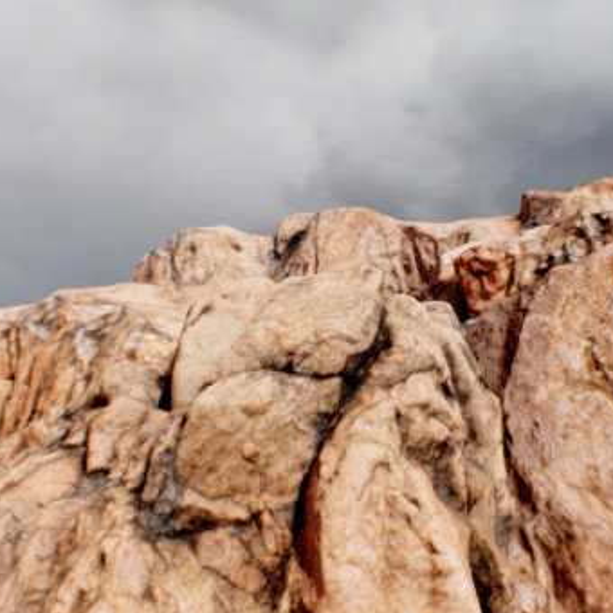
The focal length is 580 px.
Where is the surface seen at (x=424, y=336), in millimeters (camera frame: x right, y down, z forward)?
(2031, 495, 9553)

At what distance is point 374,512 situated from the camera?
728cm

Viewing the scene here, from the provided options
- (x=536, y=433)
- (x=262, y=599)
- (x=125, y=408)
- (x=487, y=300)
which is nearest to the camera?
(x=262, y=599)

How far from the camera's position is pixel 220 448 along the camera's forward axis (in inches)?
362

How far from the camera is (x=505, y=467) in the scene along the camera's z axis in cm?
907

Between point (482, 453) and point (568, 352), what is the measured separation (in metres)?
2.25

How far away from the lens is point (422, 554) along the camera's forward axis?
6674 millimetres

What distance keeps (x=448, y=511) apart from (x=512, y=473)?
2143 mm

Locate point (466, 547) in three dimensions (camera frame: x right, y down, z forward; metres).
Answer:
(2.03, 2.98, 7.22)

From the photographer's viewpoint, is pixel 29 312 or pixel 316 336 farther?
pixel 29 312

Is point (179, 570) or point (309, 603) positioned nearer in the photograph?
point (309, 603)

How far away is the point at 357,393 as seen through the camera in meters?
8.69

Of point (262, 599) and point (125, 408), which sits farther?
point (125, 408)

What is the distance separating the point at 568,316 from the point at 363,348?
12.5ft

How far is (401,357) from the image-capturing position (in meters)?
8.59

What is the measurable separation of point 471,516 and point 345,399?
251cm

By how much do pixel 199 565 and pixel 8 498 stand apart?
3.14m

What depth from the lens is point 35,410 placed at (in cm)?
5747

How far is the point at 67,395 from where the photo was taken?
55.2m

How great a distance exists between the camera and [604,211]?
58.8 metres

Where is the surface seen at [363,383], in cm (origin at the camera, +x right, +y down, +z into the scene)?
(91, 113, 875)

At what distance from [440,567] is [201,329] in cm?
754

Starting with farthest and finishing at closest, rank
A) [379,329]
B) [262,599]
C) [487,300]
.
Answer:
[487,300], [379,329], [262,599]
